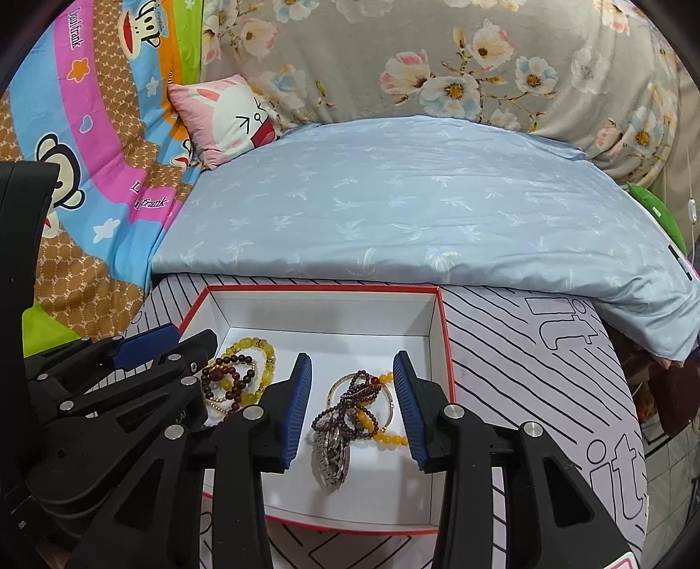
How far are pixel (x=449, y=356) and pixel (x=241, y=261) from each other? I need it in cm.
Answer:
28.0
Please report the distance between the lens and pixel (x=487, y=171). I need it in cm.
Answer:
49.9
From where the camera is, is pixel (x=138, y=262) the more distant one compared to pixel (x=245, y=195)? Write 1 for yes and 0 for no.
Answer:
0
